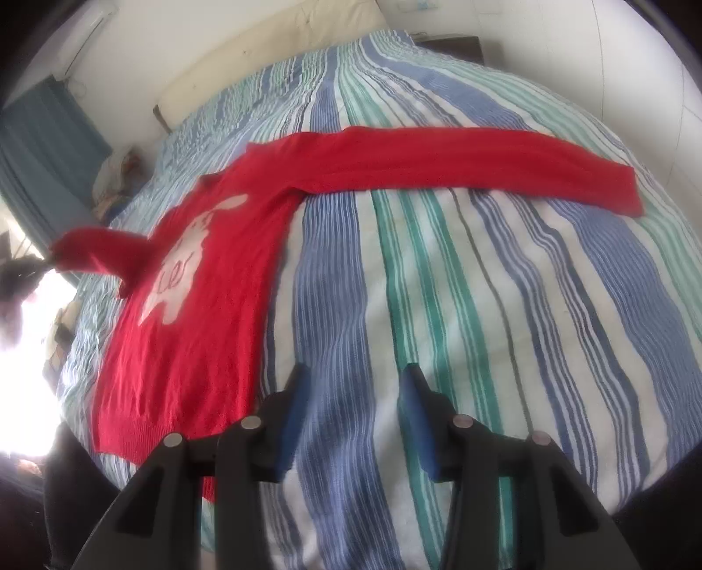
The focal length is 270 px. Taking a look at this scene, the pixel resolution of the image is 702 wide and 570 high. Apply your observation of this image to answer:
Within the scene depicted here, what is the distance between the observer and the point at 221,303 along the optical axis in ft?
0.714

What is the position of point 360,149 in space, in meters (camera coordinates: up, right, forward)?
(0.169, 0.006, 0.265)

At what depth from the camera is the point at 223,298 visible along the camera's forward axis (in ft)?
0.723

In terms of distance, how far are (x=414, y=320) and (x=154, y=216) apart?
2.439ft

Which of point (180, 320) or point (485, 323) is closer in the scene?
point (485, 323)

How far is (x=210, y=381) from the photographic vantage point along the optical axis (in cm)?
18.0

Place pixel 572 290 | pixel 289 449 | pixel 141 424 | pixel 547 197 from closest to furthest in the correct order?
1. pixel 289 449
2. pixel 572 290
3. pixel 547 197
4. pixel 141 424

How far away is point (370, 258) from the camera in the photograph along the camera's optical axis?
184 mm

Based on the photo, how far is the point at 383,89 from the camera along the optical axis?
1.225ft

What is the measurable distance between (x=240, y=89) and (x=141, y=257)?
4.536 feet

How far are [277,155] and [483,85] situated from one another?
0.320m

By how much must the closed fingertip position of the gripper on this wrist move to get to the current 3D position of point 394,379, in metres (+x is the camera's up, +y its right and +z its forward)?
(-0.004, 0.020, 0.010)

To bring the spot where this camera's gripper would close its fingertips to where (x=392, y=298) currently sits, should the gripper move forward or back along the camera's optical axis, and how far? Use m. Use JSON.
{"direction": "forward", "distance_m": 0.034}

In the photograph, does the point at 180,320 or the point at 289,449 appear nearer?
the point at 289,449

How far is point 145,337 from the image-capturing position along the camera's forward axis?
244 millimetres

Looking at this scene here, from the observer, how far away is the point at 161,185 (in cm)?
82.5

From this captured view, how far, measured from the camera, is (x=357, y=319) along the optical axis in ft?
0.542

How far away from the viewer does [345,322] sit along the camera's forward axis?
0.548 feet

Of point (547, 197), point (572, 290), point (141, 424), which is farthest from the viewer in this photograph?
point (141, 424)

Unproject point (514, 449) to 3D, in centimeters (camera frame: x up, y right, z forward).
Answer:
(-4.5, 4.9, 6.4)

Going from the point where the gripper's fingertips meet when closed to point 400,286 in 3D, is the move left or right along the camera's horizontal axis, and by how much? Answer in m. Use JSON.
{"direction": "right", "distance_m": 0.027}

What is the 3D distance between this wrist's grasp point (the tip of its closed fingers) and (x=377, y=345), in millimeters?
28

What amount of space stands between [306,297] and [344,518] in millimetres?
143

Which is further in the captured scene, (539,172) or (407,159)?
(407,159)

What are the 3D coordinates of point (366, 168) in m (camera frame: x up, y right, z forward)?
(0.129, 0.010, 0.239)

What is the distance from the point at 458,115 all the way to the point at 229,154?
494 millimetres

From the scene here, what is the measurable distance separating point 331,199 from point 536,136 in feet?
0.685
